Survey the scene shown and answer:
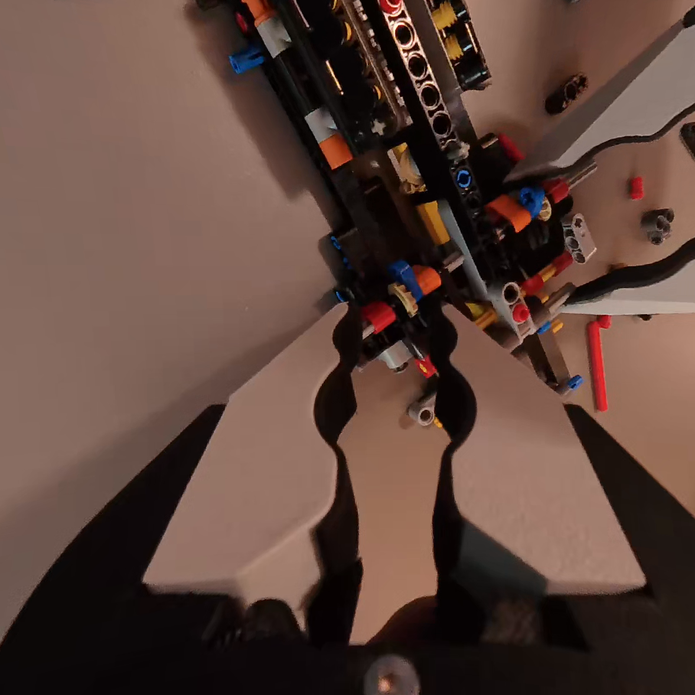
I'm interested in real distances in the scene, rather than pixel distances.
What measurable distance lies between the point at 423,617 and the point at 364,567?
0.04 meters

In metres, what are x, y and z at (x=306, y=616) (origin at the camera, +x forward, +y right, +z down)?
(0.174, -0.014, 0.098)

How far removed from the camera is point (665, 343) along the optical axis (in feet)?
0.81

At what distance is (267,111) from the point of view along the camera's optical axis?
0.15m

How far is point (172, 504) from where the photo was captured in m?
0.08

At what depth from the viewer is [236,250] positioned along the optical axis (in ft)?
0.50

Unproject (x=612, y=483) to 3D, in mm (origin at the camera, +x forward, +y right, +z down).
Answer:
(73, 44, 22)

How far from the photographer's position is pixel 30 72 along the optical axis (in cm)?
12.8

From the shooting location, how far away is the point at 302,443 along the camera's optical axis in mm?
85

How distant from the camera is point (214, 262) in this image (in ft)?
0.50

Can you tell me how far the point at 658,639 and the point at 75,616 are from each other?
7.1 centimetres

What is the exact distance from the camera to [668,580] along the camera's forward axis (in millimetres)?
59

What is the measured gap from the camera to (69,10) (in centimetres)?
12.9

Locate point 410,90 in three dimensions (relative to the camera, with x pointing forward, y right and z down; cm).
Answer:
(13.5, 1.9, -7.3)
